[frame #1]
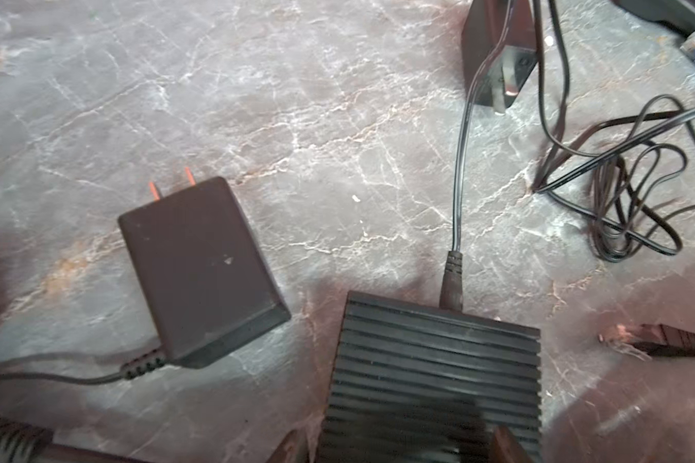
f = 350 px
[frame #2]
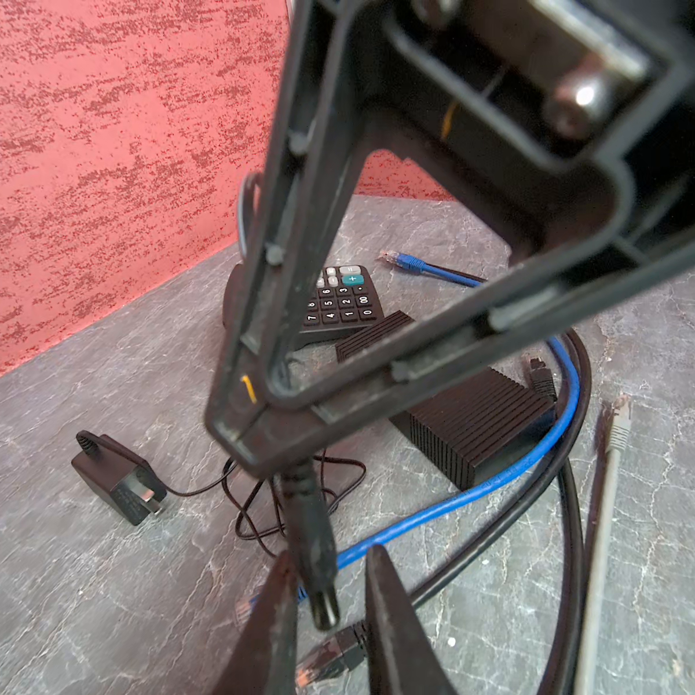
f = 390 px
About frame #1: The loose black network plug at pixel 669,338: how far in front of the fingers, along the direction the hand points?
5.2 cm

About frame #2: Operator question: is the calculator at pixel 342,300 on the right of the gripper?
Yes

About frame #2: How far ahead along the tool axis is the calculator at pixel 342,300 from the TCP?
29.0 cm

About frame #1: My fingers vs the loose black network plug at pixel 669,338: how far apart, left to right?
11.5 cm right

